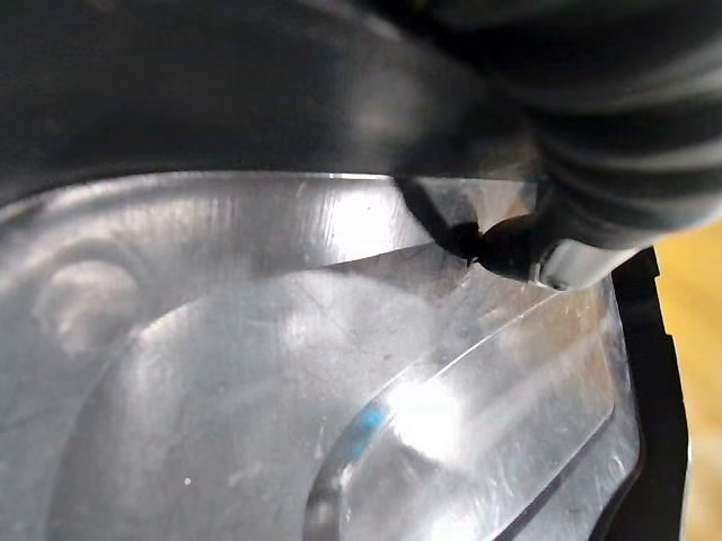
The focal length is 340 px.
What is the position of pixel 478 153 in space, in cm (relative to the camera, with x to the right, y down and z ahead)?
(2.5, -3.1, 8.2)

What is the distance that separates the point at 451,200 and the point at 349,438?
7.1cm

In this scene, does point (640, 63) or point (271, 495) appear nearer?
point (640, 63)

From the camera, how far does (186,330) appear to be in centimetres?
6.8

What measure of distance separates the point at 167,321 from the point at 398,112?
5.9cm

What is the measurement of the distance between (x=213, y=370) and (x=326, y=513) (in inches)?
1.68

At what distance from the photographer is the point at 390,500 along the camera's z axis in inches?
3.49

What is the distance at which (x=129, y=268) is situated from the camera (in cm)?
6.1

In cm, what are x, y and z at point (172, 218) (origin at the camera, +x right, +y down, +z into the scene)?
(-3.8, -1.2, 6.4)

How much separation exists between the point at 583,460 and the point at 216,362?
16.2cm

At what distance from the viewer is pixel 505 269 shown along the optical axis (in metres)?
0.089

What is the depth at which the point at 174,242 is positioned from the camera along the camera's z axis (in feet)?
0.213

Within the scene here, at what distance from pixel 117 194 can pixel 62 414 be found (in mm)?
37

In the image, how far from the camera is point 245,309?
0.074 metres

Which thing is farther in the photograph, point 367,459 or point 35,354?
point 367,459

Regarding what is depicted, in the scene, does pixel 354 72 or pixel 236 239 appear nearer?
pixel 354 72

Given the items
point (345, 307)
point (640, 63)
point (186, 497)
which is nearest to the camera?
point (640, 63)

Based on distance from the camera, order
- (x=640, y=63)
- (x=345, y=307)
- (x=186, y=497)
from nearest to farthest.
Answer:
(x=640, y=63) < (x=186, y=497) < (x=345, y=307)

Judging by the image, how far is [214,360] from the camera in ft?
0.231

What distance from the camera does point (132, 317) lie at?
0.205 feet

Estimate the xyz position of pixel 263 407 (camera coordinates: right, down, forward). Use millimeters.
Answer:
(-24, 27, 74)

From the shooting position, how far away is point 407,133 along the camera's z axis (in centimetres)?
6.9

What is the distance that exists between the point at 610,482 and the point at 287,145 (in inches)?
7.85
